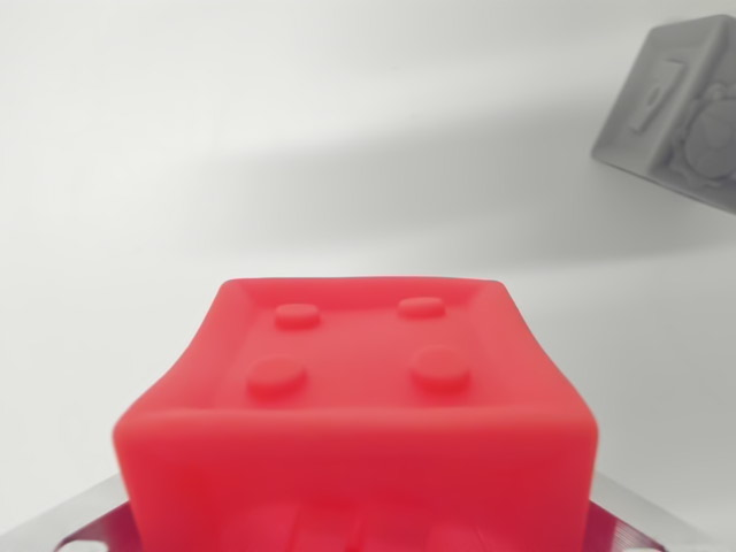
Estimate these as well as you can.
closest to cam between the surface at 193,422 and the surface at 232,153?
A. the surface at 193,422
B. the surface at 232,153
Answer: A. the surface at 193,422
Estimate, in the real 3D scene, the distance from the surface at 607,280 to the surface at 193,422.
A. 46.5 centimetres
B. 93.4 centimetres
C. 23.1 centimetres
D. 11.5 centimetres
Answer: C. 23.1 centimetres
How far is the surface at 232,153 to the surface at 718,512?
A. 63.9 centimetres
B. 138.8 centimetres
C. 29.4 centimetres
D. 301.8 centimetres
Answer: C. 29.4 centimetres
